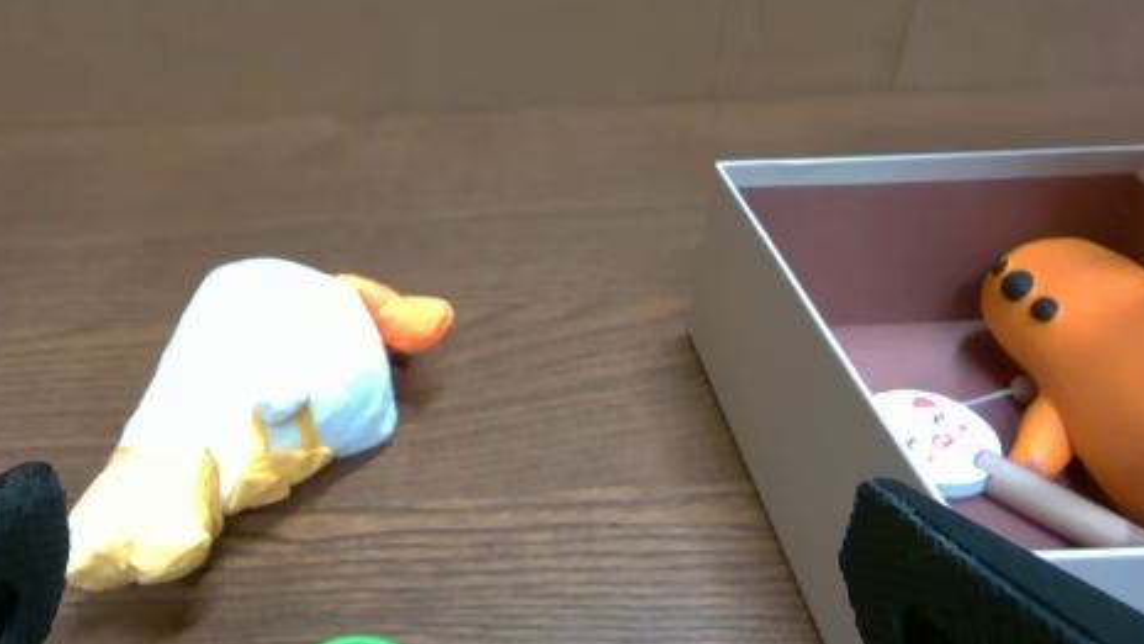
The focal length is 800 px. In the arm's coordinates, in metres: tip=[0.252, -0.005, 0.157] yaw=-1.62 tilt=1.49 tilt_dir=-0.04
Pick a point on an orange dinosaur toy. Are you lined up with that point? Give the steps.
Orange dinosaur toy: at (1130, 351)
Spot straight below the gripper: below the image
Gap right in the image ≈ 0.237 m
Gap up in the image ≈ 0.156 m
Image right, in the arm's axes = (cos(yaw), sin(yaw)) = (cos(-1.62), sin(-1.62)) = (-0.049, -0.999)
Image up, in the arm's axes = (-sin(yaw), cos(yaw)) = (0.999, -0.049)
Move = gap right · image right + gap up · image up = 0.237 · (-0.049, -0.999) + 0.156 · (0.999, -0.049) = (0.144, -0.244) m
Goal = tip + move = (0.252, -0.005) + (0.144, -0.244) = (0.396, -0.249) m
Length of the move = √(0.144² + (-0.244)²) = 0.283 m
Lined up (within 0.02 m)? 0.283 ≥ 0.02, so no
